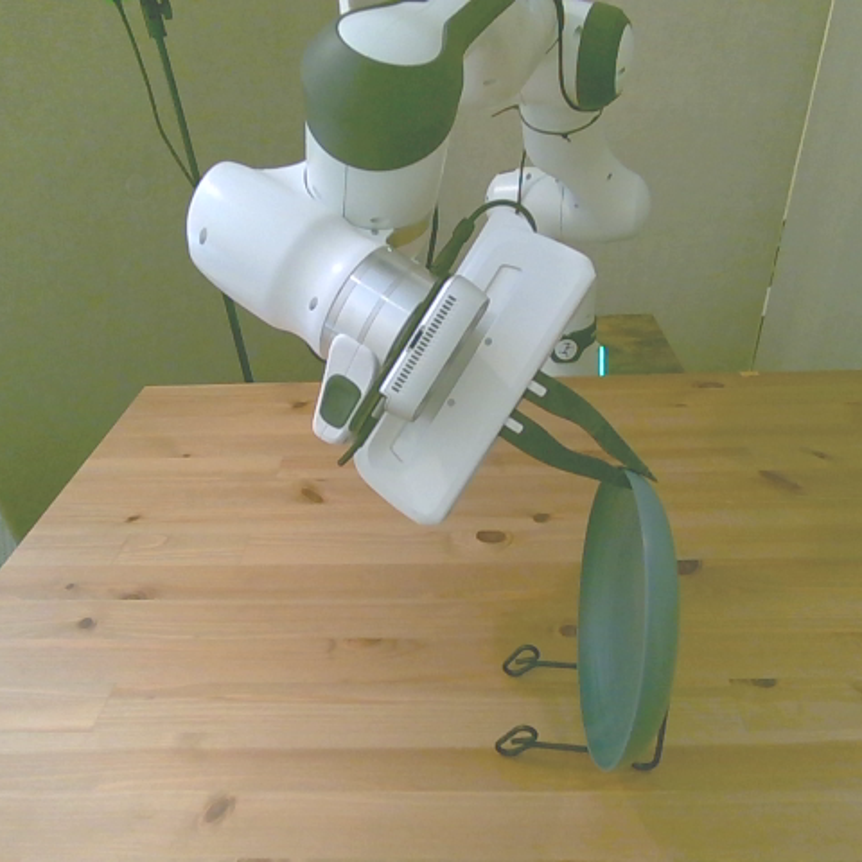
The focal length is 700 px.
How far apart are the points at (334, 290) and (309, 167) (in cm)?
10.0
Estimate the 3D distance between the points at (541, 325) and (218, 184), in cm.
22.6
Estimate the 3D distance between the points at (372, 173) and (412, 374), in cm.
13.0
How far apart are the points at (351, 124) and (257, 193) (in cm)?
7.9
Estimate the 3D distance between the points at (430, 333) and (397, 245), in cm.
10.7
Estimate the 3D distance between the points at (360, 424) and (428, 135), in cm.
18.3
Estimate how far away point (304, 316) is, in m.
0.443
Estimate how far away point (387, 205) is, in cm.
46.8
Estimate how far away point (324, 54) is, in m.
0.410
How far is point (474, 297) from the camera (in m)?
0.446
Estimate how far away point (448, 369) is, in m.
0.450
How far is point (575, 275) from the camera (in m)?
0.435
